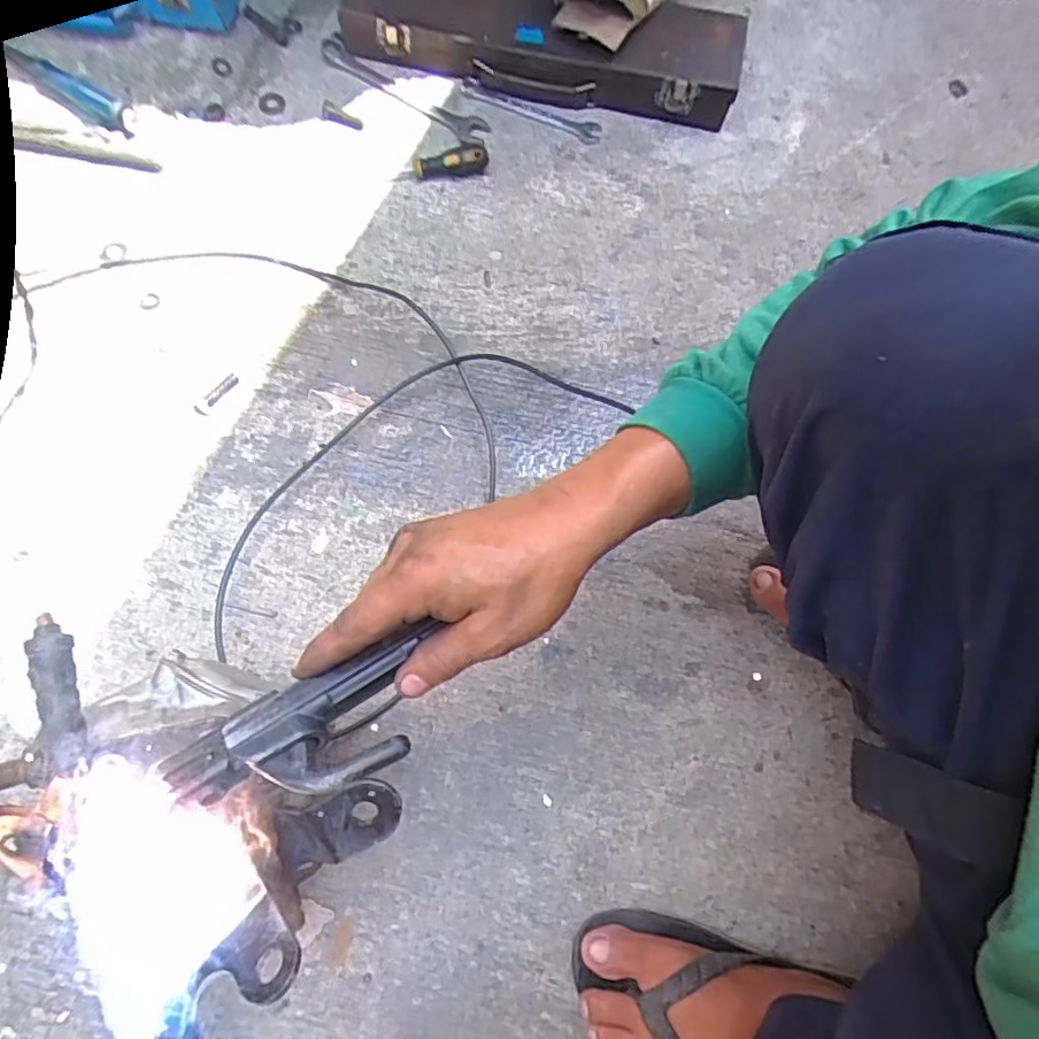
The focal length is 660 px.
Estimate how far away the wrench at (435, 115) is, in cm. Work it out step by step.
Opposite edges: (322, 43), (480, 136)
Actual span across the view ≈ 20.4 cm
Span in pixels = √((480 - 322)² + (136 - 43)²) = 183 px
Distance from the camera = focal length × actual span / span in pixels = 660 × 20.4 / 183 = 73.6 cm
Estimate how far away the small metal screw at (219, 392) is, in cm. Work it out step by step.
Opposite edges: (197, 413), (236, 375)
Actual span across the view ≈ 4.9 cm
Span in pixels = √((236 - 197)² + (413 - 375)²) = 54 px
Distance from the camera = focal length × actual span / span in pixels = 660 × 4.9 / 54 = 59.9 cm
